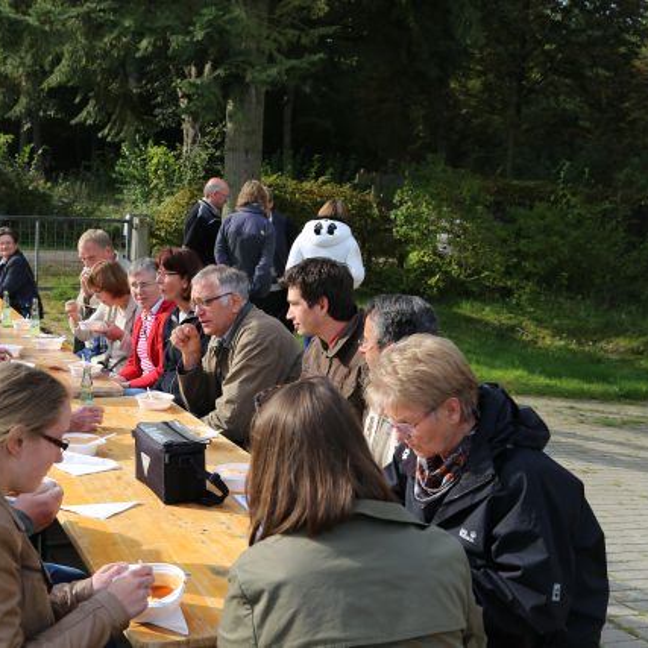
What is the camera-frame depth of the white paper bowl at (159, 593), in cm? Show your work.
Edges: (163, 563), (149, 621)
Actual span across the line of sight: about 17.1 cm
Apparent span = sqrt((163 - 149)^2 + (621 - 563)^2) = 60 px
Focal length: about 950 px
Depth = focal length * actual span / apparent span = 950 * 17.1 / 60 = 270.8 cm
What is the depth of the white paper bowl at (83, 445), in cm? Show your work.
Edges: (64, 436), (106, 442)
Actual span across the line of sight: about 19.2 cm
Apparent span = sqrt((106 - 64)^2 + (442 - 436)^2) = 42 px
Depth = focal length * actual span / apparent span = 950 * 19.2 / 42 = 434.3 cm
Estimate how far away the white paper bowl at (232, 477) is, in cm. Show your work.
Edges: (214, 470), (249, 470)
Actual span across the line of sight: about 14.1 cm
Apparent span = 249 - 214 = 35 px
Depth = focal length * actual span / apparent span = 950 * 14.1 / 35 = 382.7 cm
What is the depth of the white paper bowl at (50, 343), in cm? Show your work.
Edges: (32, 340), (64, 342)
Actual span across the line of sight: about 23.8 cm
Apparent span = sqrt((64 - 32)^2 + (342 - 340)^2) = 32 px
Depth = focal length * actual span / apparent span = 950 * 23.8 / 32 = 706.6 cm
